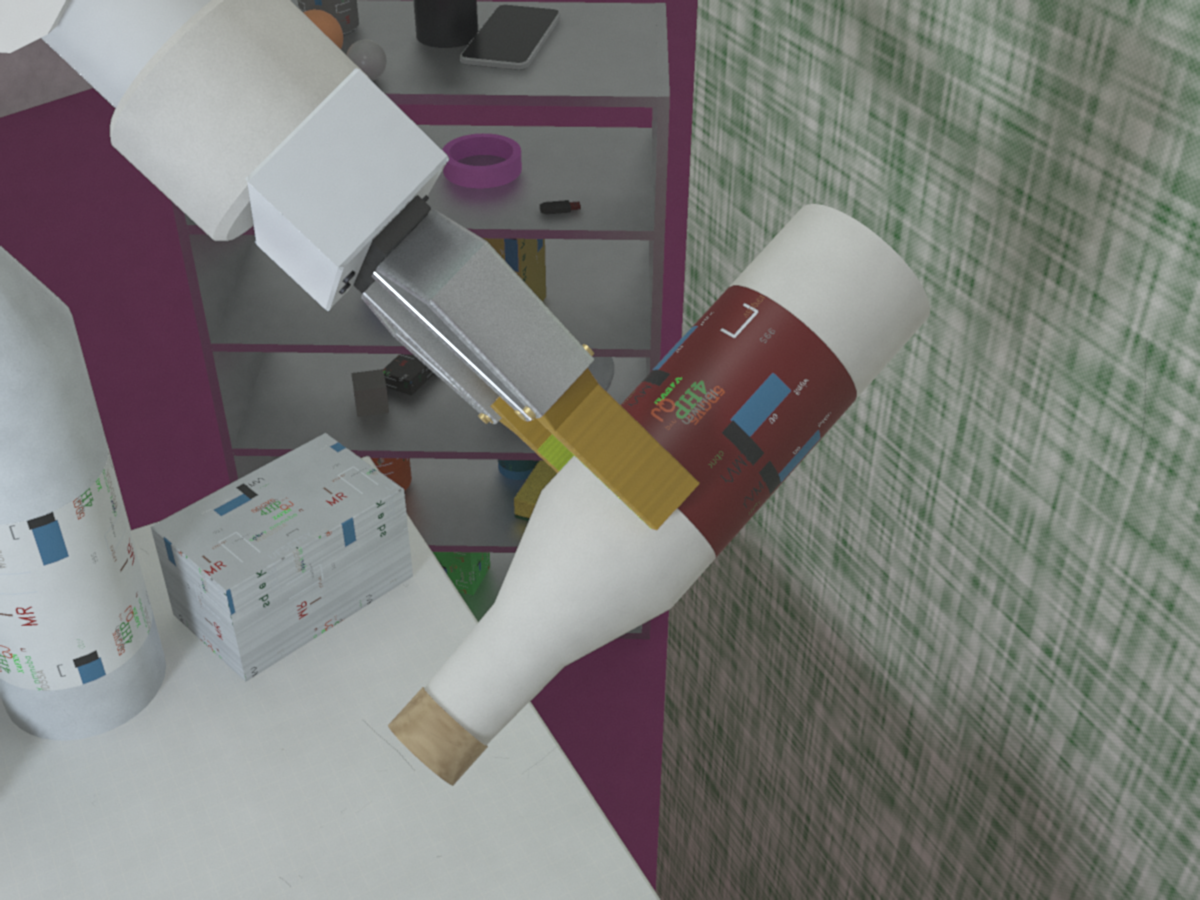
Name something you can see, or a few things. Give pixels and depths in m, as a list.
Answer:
- box (284, 554): 0.777 m

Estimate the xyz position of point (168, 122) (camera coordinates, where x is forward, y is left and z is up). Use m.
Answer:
(0.429, 0.130, 0.099)

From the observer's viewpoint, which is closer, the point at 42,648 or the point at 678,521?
the point at 678,521

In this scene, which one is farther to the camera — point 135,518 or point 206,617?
point 135,518

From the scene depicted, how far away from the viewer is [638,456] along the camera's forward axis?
1.481 feet

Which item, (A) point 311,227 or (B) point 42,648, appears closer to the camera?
(A) point 311,227

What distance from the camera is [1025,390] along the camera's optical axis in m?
0.727

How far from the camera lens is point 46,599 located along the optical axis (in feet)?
2.306

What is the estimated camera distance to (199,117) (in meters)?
0.427

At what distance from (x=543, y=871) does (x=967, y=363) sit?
34.6cm

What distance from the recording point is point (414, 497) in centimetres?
196.9

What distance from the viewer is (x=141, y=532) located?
0.896 m

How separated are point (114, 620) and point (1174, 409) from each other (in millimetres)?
531

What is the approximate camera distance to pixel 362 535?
814 mm

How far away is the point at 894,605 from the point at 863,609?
3.9 centimetres

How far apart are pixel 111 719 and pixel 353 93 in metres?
0.480

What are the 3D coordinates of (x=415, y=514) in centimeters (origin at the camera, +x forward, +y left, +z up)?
(194.1, 25.2, -8.8)

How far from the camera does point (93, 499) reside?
27.39 inches
